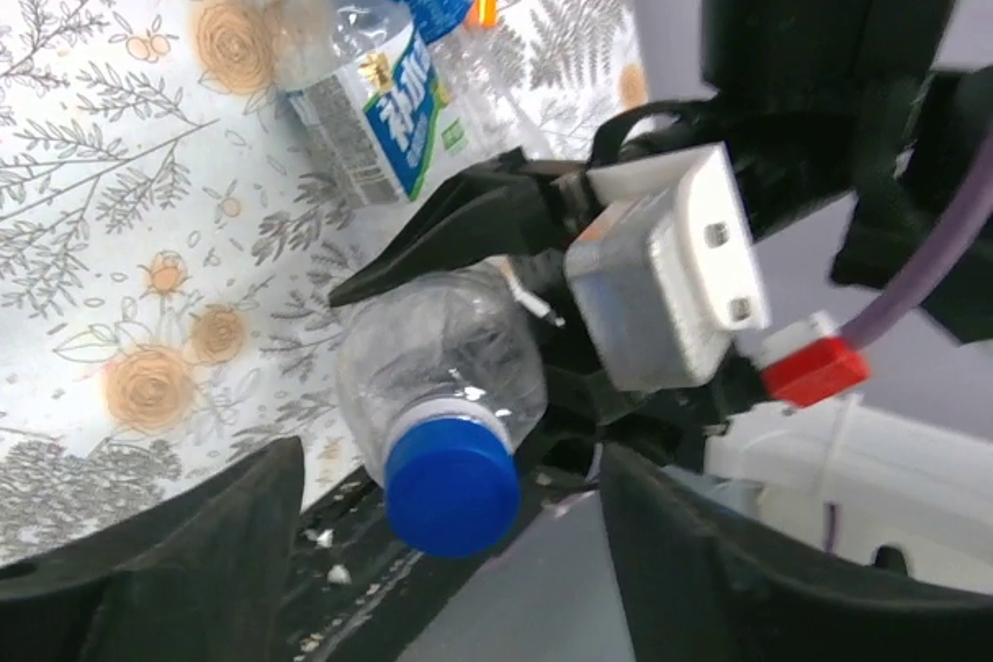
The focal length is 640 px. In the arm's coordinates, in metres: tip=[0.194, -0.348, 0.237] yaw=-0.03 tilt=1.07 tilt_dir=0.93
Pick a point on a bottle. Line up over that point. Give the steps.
Bottle: pixel (439, 365)
Going straight down, the gripper lands at: (450, 457)
Offset right in the picture ≈ 0.015 m
Offset up in the picture ≈ 0.020 m
Picture right, in the arm's axes = (cos(yaw), sin(yaw)) = (cos(-0.03), sin(-0.03)) = (1.000, -0.030)
Picture up, in the arm's axes = (-sin(yaw), cos(yaw)) = (0.030, 1.000)
Move = offset right × picture right + offset up × picture up = 0.015 × (1.000, -0.030) + 0.020 × (0.030, 1.000) = (0.016, 0.020) m
Target = tip + move = (0.194, -0.348) + (0.016, 0.020) = (0.210, -0.328) m
Length of the move = √(0.016² + 0.020²) = 0.026 m
Lined up before moving (within 0.02 m)? 0.026 ≥ 0.02, so no
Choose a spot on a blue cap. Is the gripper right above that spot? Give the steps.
Blue cap: pixel (453, 487)
Going straight down, the gripper lands at: (450, 457)
Offset right in the picture ≈ -0.008 m
Offset up in the picture ≈ -0.004 m
Picture right, in the arm's axes = (cos(yaw), sin(yaw)) = (cos(-0.03), sin(-0.03)) = (1.000, -0.030)
Picture up, in the arm's axes = (-sin(yaw), cos(yaw)) = (0.030, 1.000)
Move = offset right × picture right + offset up × picture up = -0.008 × (1.000, -0.030) + (-0.004) × (0.030, 1.000) = (-0.008, -0.004) m
Target = tip + move = (0.194, -0.348) + (-0.008, -0.004) = (0.186, -0.352) m
Length of the move = √((-0.008)² + (-0.004)²) = 0.009 m
Lined up (within 0.02 m)? 0.009 < 0.02, so yes
